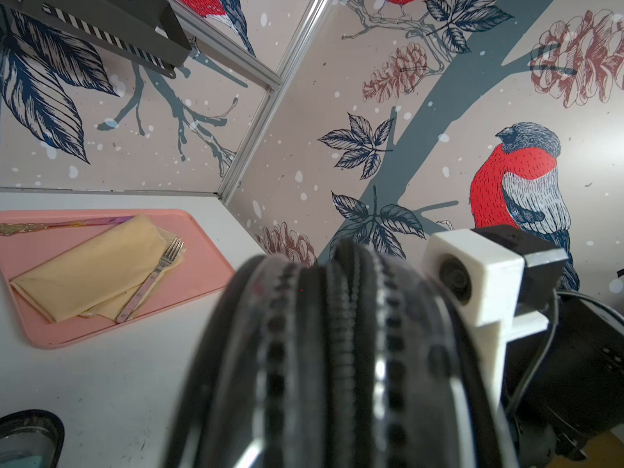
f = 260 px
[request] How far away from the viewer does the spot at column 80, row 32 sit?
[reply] 336 mm
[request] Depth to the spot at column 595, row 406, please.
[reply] 146 mm
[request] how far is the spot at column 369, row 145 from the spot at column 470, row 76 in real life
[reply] 262 mm
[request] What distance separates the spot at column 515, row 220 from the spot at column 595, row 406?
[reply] 559 mm
